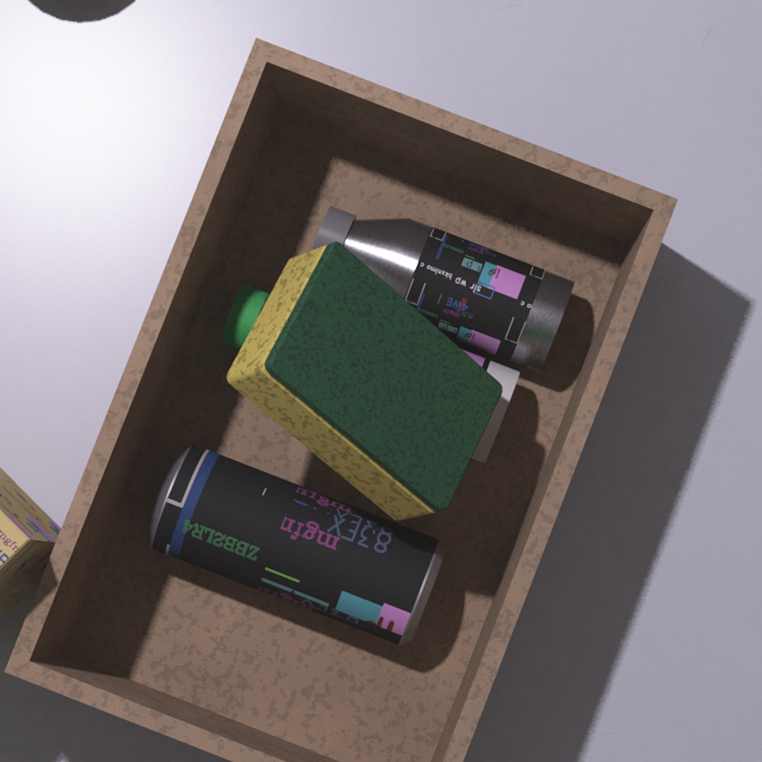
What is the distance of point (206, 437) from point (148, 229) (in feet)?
0.347

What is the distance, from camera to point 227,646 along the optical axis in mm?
1239

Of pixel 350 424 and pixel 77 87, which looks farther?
pixel 77 87

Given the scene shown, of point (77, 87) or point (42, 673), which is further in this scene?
point (77, 87)

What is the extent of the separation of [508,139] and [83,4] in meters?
0.251

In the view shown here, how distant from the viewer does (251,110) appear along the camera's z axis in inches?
45.44

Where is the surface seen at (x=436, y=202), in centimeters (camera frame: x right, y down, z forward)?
(2.7, -8.7, 125.5)

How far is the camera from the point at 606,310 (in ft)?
3.993

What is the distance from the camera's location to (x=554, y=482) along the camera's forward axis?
112.7cm

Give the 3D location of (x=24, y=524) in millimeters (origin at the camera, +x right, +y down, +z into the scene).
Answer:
(-154, 62, 1112)

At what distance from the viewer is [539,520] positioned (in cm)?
112.6

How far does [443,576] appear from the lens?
1.241 metres

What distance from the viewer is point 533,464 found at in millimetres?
1245

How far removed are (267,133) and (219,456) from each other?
0.535 ft

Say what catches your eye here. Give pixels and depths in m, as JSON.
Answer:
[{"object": "sponge", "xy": [366, 382], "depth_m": 1.126}, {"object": "can", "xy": [295, 543], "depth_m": 1.189}]

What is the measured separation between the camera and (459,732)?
3.671 feet

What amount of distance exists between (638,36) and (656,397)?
177 millimetres
